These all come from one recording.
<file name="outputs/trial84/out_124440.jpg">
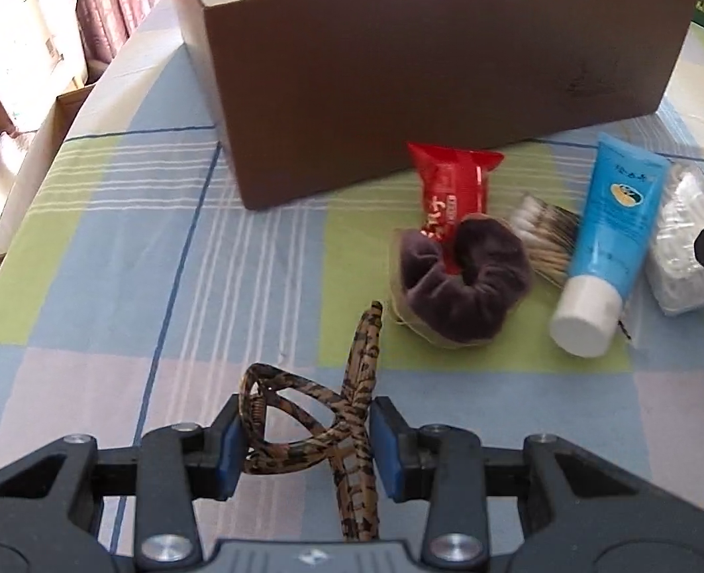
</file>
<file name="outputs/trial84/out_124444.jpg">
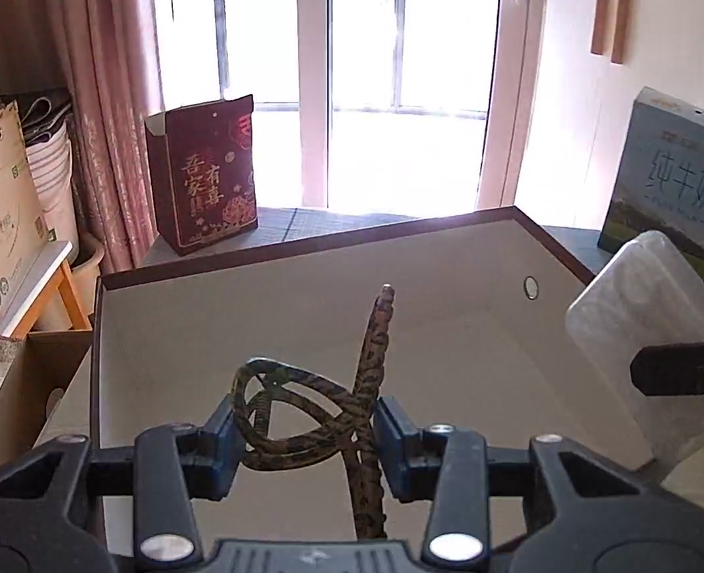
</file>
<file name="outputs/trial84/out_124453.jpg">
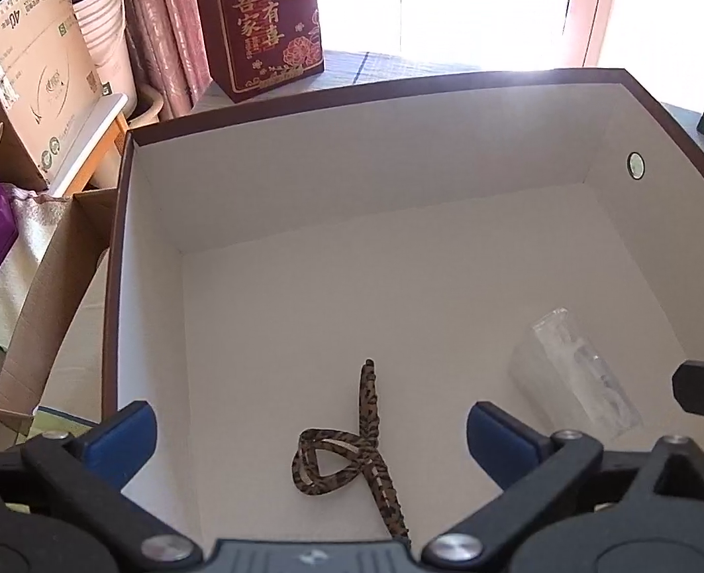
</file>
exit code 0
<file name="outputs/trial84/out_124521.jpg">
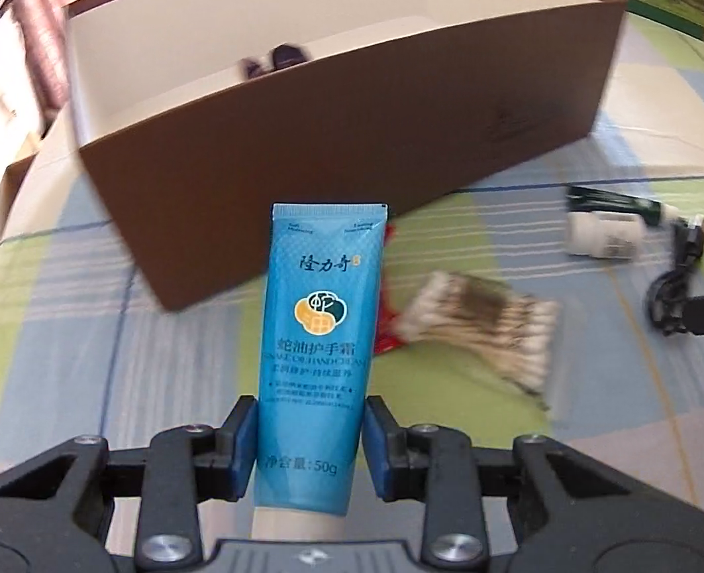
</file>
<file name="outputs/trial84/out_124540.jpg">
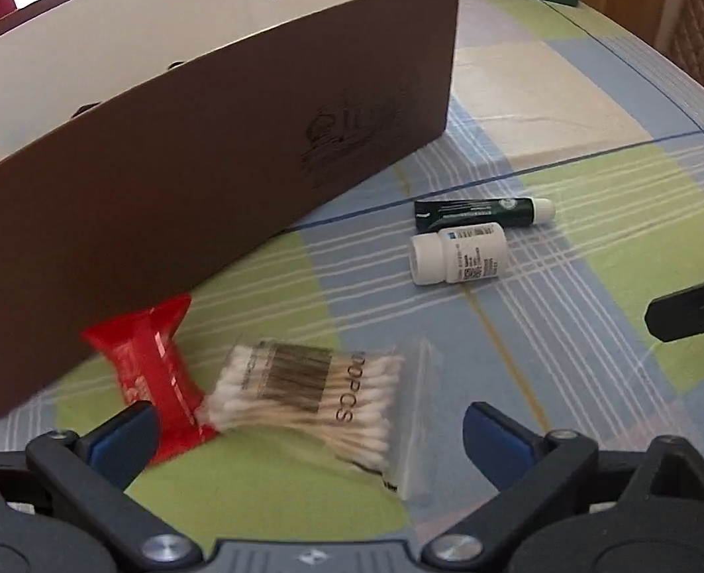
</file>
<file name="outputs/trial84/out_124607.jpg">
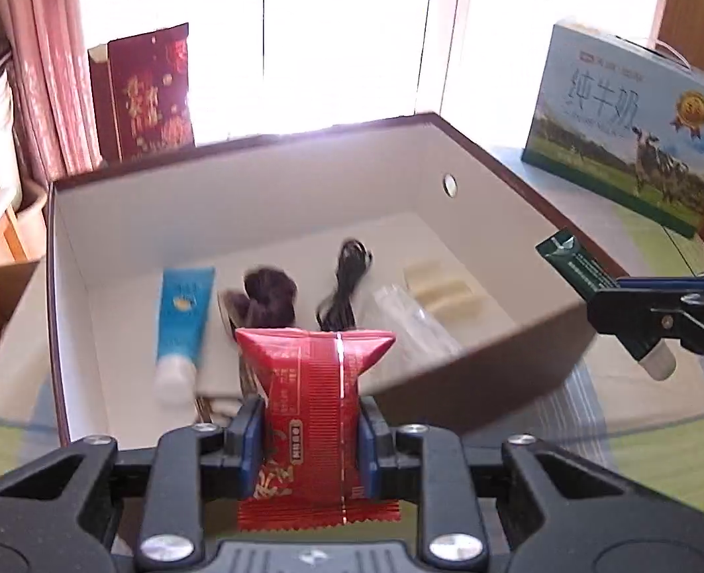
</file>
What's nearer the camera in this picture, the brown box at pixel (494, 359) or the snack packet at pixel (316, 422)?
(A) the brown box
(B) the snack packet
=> B
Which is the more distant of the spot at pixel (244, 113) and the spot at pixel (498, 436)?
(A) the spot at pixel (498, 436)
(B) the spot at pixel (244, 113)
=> B
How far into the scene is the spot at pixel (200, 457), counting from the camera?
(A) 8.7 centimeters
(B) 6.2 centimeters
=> A
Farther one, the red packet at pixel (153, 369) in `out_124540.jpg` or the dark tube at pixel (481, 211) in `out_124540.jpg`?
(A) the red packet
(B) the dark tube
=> B
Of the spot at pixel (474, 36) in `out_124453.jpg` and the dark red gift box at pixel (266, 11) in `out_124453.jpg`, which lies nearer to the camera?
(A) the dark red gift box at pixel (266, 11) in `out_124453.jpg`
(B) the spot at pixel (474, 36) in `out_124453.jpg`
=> A
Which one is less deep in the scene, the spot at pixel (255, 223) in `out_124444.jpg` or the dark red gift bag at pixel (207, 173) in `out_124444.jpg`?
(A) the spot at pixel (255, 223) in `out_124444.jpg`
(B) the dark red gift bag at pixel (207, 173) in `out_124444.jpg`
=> B
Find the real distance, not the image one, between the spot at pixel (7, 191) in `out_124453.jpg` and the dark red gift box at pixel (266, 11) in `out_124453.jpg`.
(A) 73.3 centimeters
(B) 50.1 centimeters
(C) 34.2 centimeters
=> A
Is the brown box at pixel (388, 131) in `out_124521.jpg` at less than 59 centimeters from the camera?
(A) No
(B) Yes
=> B
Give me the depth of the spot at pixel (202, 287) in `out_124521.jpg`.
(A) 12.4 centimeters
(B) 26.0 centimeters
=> B
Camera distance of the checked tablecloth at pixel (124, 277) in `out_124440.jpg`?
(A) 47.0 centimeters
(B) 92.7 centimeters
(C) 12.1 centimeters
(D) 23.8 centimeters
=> D
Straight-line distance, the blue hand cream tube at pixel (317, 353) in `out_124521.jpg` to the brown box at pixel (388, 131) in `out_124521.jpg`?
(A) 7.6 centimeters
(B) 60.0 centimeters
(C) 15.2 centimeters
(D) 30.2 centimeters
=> C
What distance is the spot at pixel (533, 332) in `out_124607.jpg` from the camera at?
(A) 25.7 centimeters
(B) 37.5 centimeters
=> A
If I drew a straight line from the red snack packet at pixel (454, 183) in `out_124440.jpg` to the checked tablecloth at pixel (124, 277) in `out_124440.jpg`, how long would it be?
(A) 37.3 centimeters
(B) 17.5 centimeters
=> B
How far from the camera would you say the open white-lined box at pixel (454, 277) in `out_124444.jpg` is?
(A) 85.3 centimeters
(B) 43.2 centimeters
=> B
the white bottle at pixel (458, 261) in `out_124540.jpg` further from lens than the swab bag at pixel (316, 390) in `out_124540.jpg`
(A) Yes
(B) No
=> A
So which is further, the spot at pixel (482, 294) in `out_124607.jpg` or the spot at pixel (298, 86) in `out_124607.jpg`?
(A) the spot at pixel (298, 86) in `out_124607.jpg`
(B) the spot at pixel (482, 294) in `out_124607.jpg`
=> A
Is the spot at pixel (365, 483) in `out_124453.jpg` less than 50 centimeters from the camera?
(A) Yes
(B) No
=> A
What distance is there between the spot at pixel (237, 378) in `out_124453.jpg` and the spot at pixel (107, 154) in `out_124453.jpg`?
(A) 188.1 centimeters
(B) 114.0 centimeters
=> B
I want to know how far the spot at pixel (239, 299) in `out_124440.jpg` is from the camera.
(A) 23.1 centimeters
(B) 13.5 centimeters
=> A
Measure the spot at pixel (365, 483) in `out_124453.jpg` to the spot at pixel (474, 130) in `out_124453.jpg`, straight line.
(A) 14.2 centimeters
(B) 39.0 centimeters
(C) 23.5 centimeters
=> C
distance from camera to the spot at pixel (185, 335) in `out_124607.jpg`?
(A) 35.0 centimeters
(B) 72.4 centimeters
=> A
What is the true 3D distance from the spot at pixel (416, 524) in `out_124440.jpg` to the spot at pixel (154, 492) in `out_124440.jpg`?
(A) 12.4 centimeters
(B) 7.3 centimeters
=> A
